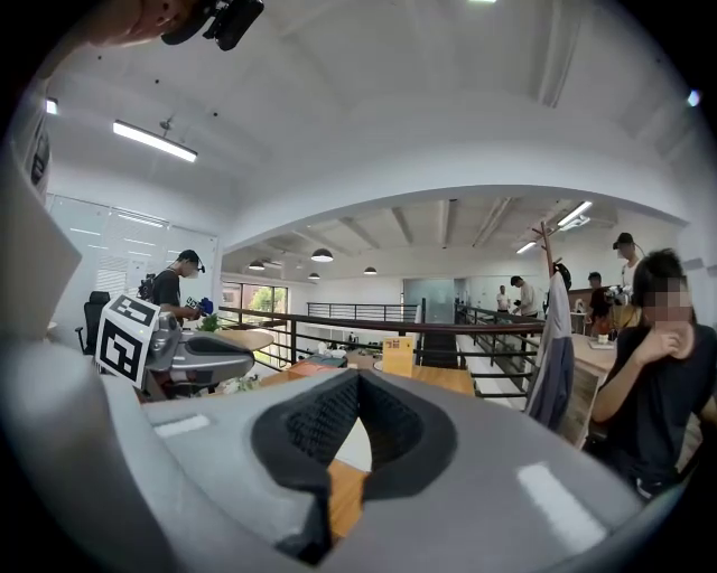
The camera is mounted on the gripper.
camera range to point (352, 191): 1.7 m
sensor-to-point (308, 268) distance: 7.3 m
point (463, 215) z-depth: 4.1 m
3D distance between point (411, 269) and point (372, 323): 5.3 m
greater camera distance (point (411, 269), point (372, 323)): point (411, 269)
measured depth of point (497, 254): 5.1 m
